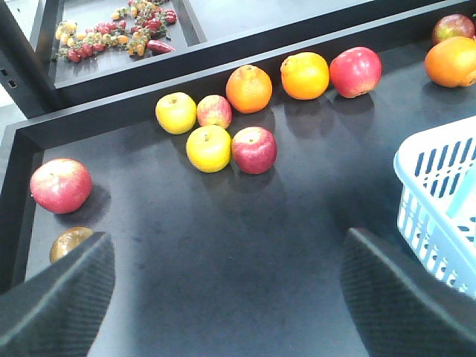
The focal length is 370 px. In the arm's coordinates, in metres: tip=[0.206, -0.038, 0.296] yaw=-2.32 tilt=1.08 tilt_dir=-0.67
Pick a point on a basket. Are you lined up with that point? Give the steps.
Basket: pixel (433, 160)
Going straight down, the gripper lands: below the picture
Offset right in the picture ≈ 0.225 m
Offset up in the picture ≈ 0.246 m
Picture right, in the arm's axes = (cos(yaw), sin(yaw)) = (cos(-2.32), sin(-2.32)) = (-0.681, -0.732)
Picture up, in the arm's axes = (-sin(yaw), cos(yaw)) = (0.732, -0.681)
Move = offset right × picture right + offset up × picture up = 0.225 × (-0.681, -0.732) + 0.246 × (0.732, -0.681) = (0.027, -0.332) m
Target = tip + move = (0.206, -0.038) + (0.027, -0.332) = (0.233, -0.370) m
Distance to move = √(0.027² + (-0.332)²) = 0.333 m
Lined up (within 0.02 m)? 0.333 ≥ 0.02, so no
